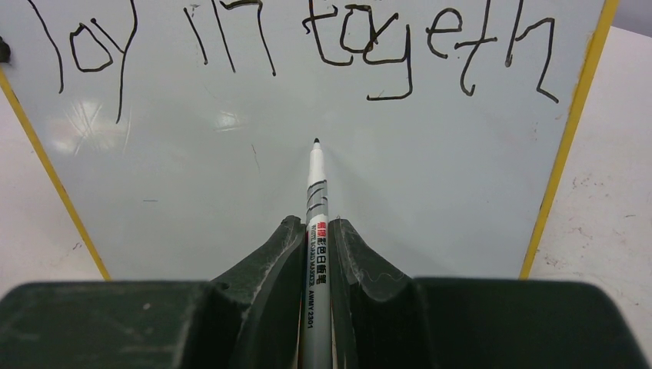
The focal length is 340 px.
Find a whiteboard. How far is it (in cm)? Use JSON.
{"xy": [182, 95], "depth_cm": 20.5}
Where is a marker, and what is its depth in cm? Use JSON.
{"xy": [315, 322], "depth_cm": 9.9}
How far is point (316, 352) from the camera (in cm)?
9.2
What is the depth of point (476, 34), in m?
0.168
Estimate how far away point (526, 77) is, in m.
0.175
